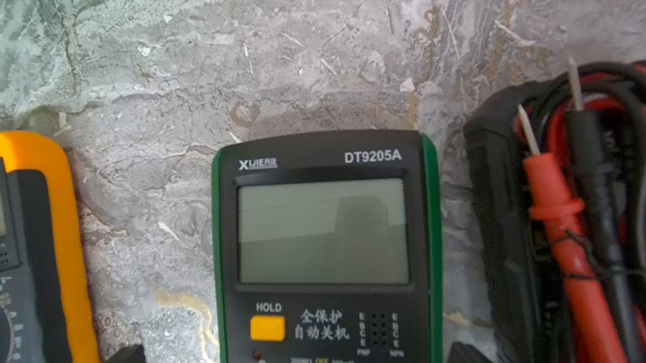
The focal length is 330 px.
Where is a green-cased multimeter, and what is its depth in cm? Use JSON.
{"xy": [325, 202], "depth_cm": 12.5}
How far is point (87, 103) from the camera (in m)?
0.178
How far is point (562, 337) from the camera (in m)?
0.099
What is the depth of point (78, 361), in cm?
15.6
